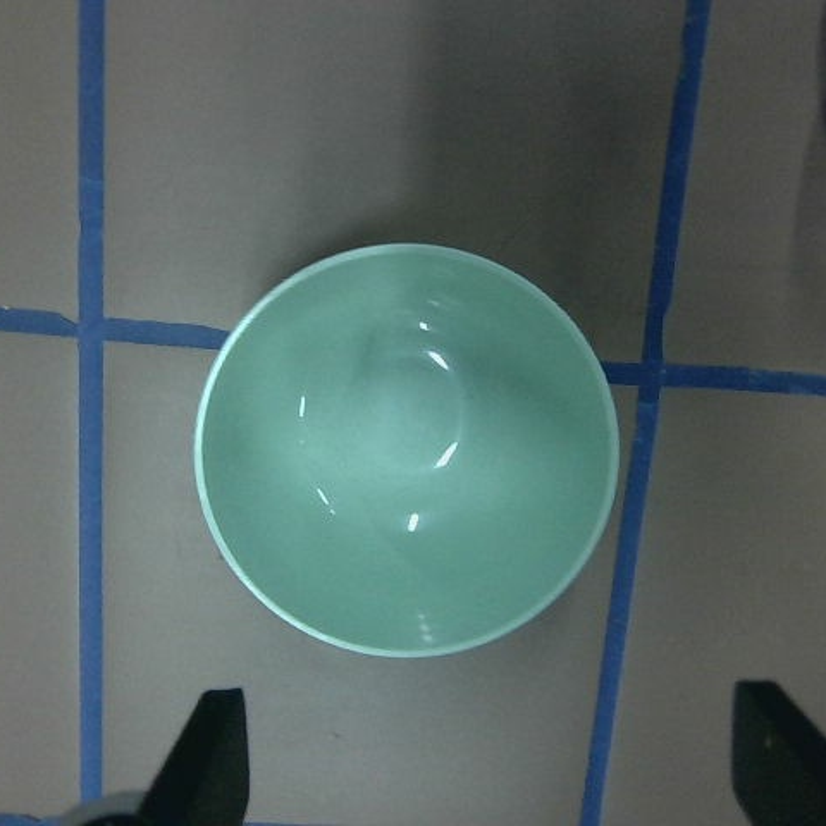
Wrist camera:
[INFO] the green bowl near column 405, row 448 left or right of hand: left
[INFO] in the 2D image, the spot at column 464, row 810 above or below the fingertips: below
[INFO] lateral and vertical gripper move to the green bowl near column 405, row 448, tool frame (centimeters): 2.2 left, 2.2 up
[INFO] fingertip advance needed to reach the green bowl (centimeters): 19.1
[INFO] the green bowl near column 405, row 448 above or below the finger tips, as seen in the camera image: above
